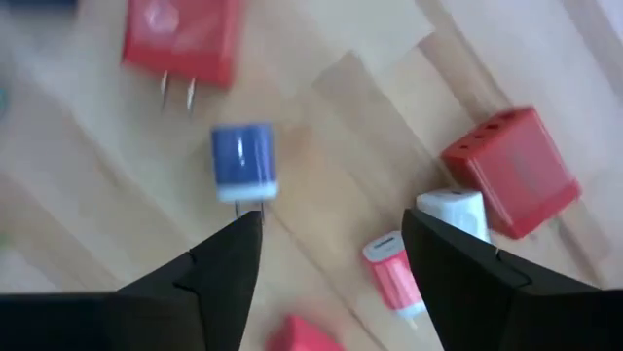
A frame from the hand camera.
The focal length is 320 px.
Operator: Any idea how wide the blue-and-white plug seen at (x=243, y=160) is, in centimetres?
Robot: 2.8
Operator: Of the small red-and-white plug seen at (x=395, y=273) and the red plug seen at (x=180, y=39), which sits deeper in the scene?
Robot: small red-and-white plug
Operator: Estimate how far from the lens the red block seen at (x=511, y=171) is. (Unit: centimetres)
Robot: 16.0
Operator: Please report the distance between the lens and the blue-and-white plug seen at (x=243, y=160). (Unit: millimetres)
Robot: 144
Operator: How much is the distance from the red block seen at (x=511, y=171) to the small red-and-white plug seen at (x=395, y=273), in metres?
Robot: 0.078
